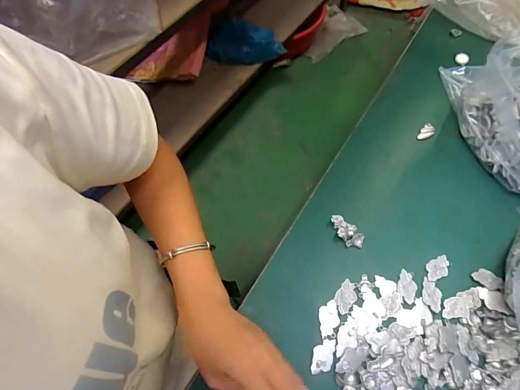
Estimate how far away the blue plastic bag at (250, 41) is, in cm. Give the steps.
Opposite edges: (209, 35), (285, 52)
Physical size ~ 28.4 cm
Size in the image = sqrt((285 - 209)**2 + (52 - 35)**2) = 78 px
Focal length ~ 330 px
Distance = focal length * physical size / size in the image = 330 * 28.4 / 78 = 120.2 cm
